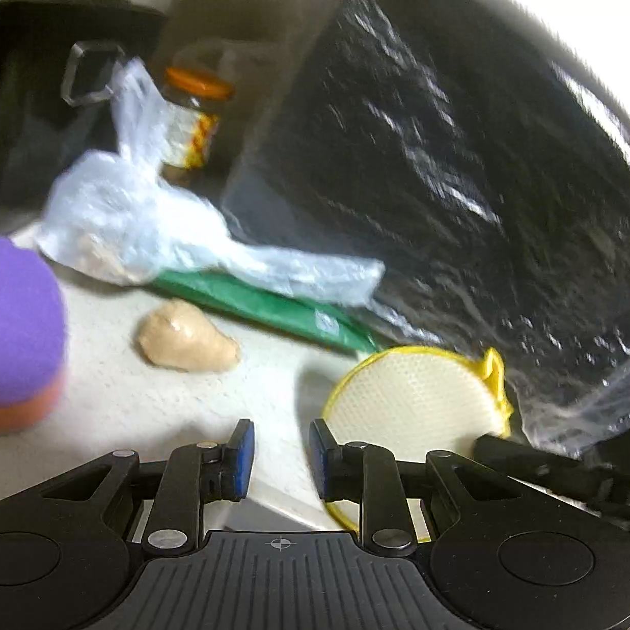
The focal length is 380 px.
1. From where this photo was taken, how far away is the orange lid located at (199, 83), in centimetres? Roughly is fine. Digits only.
28
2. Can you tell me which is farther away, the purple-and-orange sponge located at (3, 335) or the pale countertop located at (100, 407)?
pale countertop
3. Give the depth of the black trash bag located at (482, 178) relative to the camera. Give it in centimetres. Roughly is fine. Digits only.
21
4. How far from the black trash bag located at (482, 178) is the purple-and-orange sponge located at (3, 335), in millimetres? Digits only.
284
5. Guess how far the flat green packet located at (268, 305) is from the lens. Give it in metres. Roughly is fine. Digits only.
0.26
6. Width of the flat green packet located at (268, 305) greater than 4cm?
Nope
